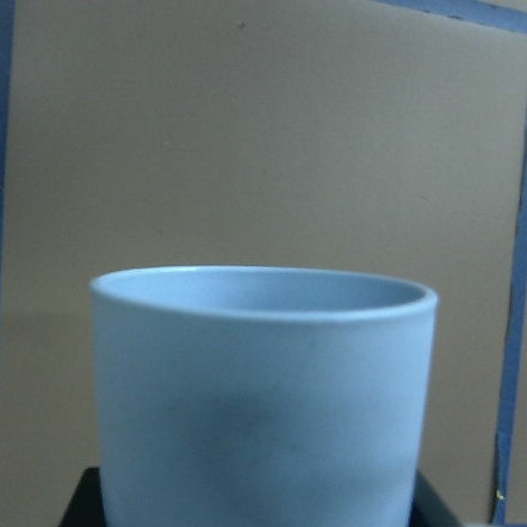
What's the tool-frame vertical offset between the gripper's line and the cup? 0.043 m up.
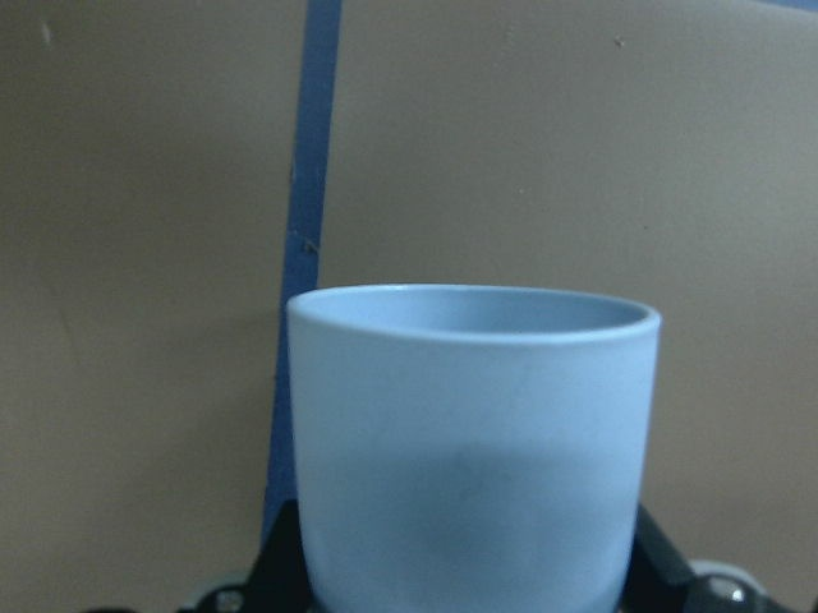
What's the tool-frame vertical offset between the gripper's line and the cup? 0.041 m up.
